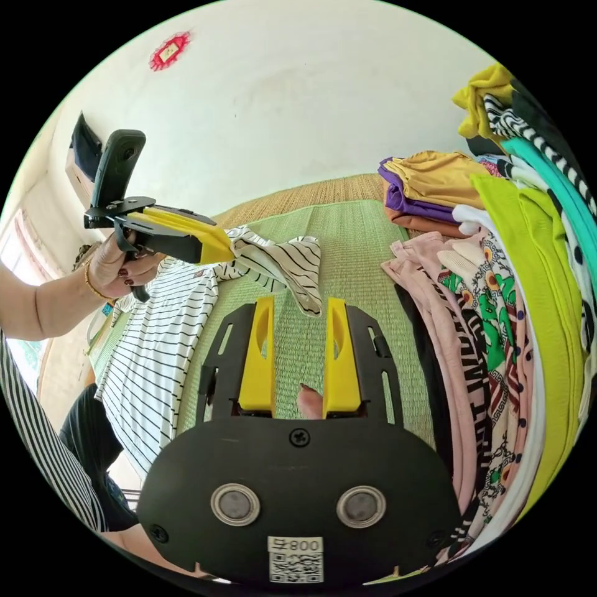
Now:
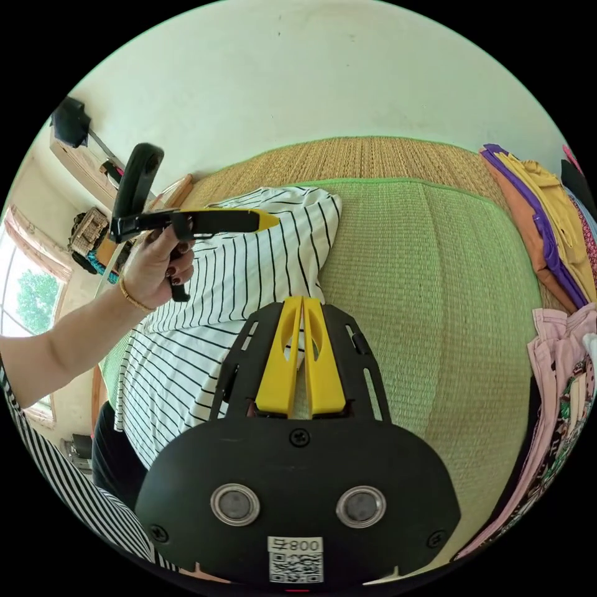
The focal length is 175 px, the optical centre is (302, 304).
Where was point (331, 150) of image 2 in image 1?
[272, 200]
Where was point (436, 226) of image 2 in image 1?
[314, 226]
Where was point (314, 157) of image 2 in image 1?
[261, 207]
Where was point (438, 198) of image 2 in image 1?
[325, 212]
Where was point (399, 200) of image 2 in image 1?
[297, 220]
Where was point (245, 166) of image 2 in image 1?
[220, 217]
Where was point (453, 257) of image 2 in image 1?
[320, 239]
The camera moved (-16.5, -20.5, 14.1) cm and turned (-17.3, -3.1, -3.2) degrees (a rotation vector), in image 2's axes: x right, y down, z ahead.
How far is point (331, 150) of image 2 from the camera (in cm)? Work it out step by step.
Match in image 1: (272, 200)
Lens distortion: too large to triangulate
Depth ≈ 42.7 cm
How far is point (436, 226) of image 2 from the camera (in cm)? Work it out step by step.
Match in image 1: (314, 226)
Lens distortion: too large to triangulate
Depth ≈ 23.9 cm
